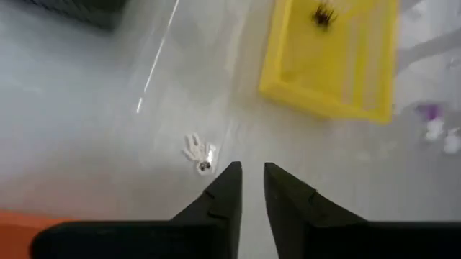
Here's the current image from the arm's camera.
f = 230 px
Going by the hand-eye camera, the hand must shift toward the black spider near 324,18 up.
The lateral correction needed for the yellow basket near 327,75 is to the right.
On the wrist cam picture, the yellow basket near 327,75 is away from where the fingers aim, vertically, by three centimetres up.
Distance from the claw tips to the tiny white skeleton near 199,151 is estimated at nine centimetres.
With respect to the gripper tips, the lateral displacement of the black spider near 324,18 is nine centimetres to the right.
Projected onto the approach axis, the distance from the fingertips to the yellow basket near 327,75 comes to fifteen centimetres.
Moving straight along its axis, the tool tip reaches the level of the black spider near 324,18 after eighteen centimetres.
